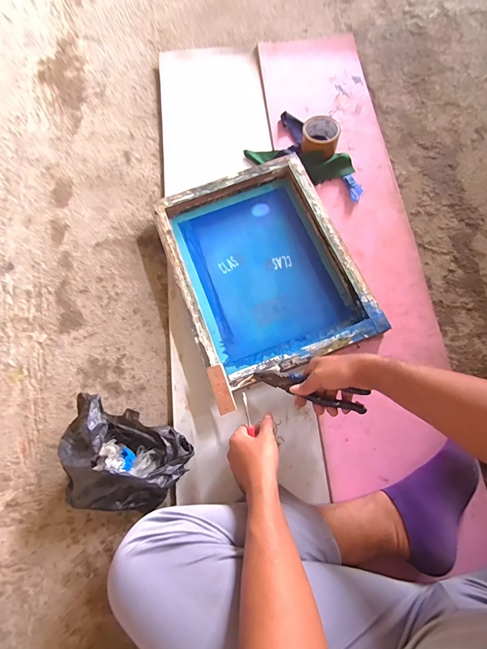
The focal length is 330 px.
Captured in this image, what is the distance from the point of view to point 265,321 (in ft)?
2.259

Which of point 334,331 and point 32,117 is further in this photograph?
point 32,117

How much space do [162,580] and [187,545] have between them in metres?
0.046

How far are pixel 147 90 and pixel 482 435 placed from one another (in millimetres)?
1063

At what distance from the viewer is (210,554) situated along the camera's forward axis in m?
0.435

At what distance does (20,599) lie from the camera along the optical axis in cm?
55.7

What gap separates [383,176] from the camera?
2.533 feet

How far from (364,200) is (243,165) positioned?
0.296m

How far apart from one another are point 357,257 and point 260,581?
0.593m

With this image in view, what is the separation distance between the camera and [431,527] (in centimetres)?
49.3

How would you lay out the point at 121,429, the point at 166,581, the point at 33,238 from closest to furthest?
the point at 166,581 < the point at 121,429 < the point at 33,238

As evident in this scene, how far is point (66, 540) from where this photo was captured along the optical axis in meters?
0.590

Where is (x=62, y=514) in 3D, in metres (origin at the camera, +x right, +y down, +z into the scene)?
(-0.331, 0.347, 0.610)

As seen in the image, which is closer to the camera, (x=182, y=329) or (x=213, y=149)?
(x=182, y=329)

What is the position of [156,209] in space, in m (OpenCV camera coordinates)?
(-0.191, -0.253, 0.734)

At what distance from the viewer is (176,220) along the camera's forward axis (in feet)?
2.491

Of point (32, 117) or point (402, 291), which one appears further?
point (32, 117)

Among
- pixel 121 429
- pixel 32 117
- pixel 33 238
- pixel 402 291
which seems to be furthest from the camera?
pixel 32 117

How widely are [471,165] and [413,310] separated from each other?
1.351 feet

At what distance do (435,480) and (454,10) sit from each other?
1.222 meters

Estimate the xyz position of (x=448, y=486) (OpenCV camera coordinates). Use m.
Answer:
(0.323, 0.255, 0.525)

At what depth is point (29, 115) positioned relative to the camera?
89.5 centimetres

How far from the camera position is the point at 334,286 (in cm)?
69.8
